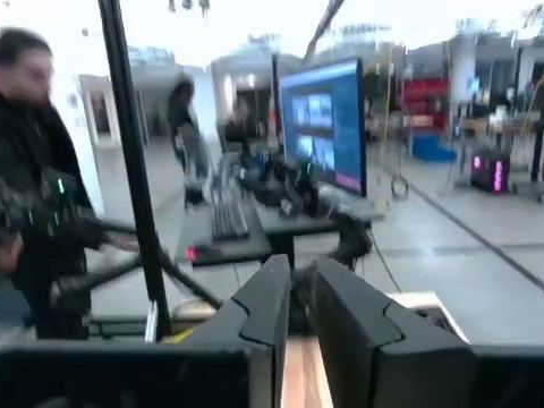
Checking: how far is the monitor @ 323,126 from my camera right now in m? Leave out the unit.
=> 1.30
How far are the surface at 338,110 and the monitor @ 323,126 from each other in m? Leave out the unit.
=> 0.12
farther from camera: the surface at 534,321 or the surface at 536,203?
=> surface at 536,203
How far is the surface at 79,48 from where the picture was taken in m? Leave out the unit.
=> 3.75
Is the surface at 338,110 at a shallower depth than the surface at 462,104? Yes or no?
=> yes
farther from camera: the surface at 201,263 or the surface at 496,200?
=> surface at 496,200
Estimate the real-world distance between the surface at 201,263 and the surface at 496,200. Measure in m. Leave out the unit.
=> 4.51
